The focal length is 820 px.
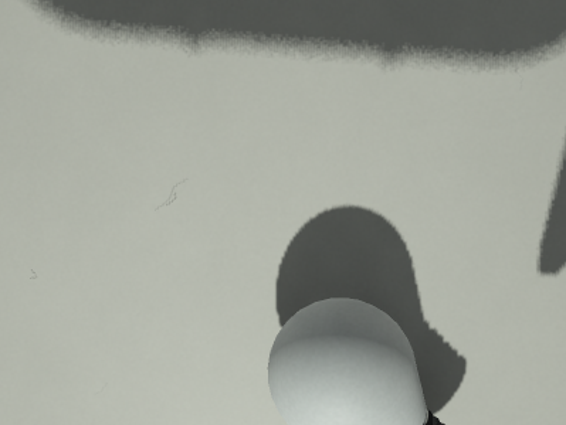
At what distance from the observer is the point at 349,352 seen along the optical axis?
0.448 feet

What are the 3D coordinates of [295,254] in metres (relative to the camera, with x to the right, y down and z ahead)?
(0.002, 0.008, 0.158)

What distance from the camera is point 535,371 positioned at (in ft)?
0.530

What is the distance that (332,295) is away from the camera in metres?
0.160

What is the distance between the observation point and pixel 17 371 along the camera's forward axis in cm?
16.5

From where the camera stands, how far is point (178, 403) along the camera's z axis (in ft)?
0.543

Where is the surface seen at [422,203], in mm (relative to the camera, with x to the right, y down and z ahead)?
(26, -2, 155)

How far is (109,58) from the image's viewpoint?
0.151 meters

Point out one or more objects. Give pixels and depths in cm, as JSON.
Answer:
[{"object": "bulb", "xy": [362, 391], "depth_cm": 13.6}]

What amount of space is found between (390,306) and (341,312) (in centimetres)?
2.1

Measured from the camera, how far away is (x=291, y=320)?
0.147 metres

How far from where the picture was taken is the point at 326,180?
155mm
